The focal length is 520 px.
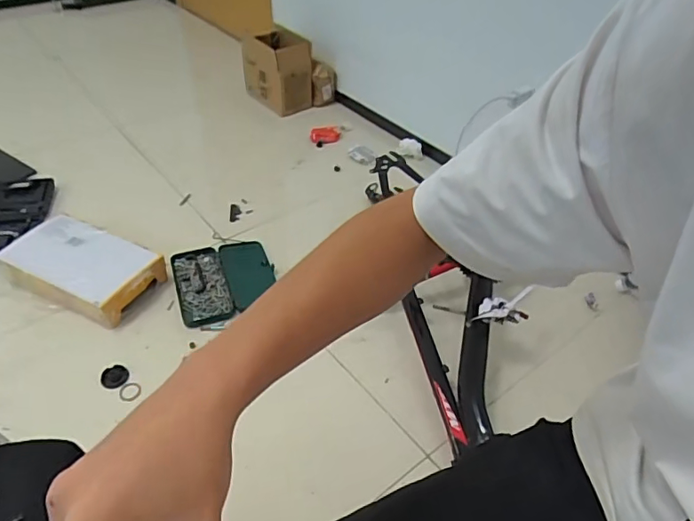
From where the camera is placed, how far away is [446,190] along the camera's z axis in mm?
364

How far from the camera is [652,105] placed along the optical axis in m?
0.250

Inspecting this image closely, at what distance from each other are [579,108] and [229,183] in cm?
136.1

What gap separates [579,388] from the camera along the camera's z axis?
1.101 metres

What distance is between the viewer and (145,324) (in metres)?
1.185

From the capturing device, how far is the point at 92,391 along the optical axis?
1068 millimetres

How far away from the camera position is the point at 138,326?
3.871ft

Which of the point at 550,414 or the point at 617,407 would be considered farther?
the point at 550,414

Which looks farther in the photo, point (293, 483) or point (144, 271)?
point (144, 271)

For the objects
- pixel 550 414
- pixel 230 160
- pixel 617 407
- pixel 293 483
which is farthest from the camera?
pixel 230 160

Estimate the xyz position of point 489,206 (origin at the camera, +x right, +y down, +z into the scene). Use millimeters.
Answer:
(93, -35, 338)

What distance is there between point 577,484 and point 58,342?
1.097m

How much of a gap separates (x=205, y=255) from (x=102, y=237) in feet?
0.821

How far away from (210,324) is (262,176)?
1.972 feet

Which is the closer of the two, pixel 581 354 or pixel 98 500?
pixel 98 500

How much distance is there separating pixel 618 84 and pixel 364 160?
153.7 cm

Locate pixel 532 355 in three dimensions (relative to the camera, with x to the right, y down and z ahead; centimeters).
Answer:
(43.2, 22.0, 120.3)

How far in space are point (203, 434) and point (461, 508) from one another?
10.79 inches

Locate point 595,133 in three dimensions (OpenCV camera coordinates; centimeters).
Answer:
(13.1, -6.7, 27.3)

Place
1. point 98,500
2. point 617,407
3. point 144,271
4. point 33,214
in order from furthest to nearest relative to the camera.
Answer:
point 33,214, point 144,271, point 617,407, point 98,500

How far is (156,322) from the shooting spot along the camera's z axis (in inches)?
47.25

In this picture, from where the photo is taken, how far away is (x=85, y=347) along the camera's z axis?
1.139 m

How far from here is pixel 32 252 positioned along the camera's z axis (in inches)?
47.54
